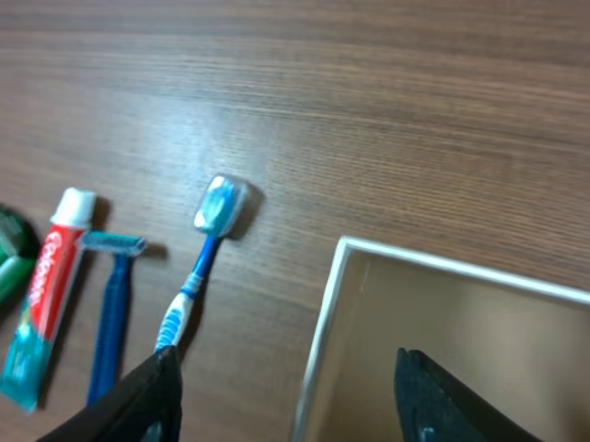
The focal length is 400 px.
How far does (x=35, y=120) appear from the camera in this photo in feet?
0.944

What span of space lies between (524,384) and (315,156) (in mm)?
159

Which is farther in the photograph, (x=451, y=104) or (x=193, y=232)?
(x=193, y=232)

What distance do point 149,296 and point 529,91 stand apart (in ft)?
0.807

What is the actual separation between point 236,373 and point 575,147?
217 millimetres

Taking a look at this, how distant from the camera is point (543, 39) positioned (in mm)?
207

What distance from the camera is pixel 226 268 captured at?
23.8cm

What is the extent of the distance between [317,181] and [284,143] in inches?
1.23

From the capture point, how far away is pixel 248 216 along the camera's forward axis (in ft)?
0.780

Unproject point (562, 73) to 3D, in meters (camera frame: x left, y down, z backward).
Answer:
(-0.139, -0.077, -0.203)

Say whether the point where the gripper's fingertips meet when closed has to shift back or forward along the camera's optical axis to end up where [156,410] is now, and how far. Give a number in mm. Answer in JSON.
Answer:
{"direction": "back", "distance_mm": 18}

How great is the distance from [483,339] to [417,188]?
84mm

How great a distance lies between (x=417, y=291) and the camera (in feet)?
0.686

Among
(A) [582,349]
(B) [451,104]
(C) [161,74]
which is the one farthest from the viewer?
(C) [161,74]

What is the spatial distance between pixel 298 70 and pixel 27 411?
280 mm

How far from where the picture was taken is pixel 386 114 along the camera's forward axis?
0.224 meters

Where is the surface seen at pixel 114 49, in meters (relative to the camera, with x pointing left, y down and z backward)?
(0.125, -0.120, -0.277)

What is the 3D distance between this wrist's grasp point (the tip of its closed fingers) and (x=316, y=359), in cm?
13.1

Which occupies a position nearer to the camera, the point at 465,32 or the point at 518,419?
the point at 518,419

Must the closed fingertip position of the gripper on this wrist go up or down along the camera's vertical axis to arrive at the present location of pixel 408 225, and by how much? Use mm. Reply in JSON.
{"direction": "up", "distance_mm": 32}

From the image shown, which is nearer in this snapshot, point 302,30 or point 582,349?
point 582,349

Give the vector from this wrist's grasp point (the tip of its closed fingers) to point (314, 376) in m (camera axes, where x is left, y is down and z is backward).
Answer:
(-0.010, 0.051, -0.123)

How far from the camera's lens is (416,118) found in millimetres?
220

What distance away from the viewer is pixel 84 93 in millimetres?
279

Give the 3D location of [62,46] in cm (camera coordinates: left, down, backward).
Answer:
(17.0, -12.8, -29.0)

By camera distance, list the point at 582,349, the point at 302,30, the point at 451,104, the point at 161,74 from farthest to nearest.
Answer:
1. the point at 161,74
2. the point at 302,30
3. the point at 451,104
4. the point at 582,349

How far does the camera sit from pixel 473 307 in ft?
0.661
